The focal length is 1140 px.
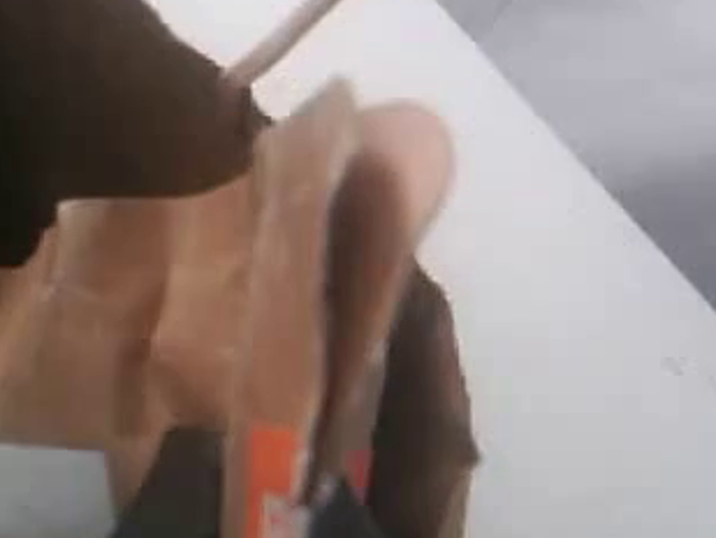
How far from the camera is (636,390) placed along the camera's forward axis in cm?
50.4

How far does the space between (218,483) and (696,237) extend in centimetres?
55.9

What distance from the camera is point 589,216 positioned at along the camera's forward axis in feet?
1.751

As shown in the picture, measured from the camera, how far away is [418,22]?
543 mm

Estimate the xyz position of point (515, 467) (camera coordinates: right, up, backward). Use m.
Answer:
(0.062, -0.078, -0.466)

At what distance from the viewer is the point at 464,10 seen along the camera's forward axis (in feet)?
2.276

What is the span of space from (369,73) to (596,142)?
0.183 meters

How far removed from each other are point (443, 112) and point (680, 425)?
16.9 cm

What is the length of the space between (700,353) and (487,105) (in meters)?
0.145

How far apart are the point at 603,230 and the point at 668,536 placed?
5.36 inches

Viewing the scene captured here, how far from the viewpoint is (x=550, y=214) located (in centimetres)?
52.6

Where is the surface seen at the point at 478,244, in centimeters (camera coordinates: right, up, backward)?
(5.2, 1.1, -50.3)

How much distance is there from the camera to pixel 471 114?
53.2cm

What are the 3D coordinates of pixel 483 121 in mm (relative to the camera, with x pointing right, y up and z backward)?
(58, 68, -533)

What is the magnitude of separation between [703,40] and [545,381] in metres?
0.203

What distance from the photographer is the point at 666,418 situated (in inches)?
19.85

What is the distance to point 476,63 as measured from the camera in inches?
21.50

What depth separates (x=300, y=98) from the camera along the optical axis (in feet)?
1.633
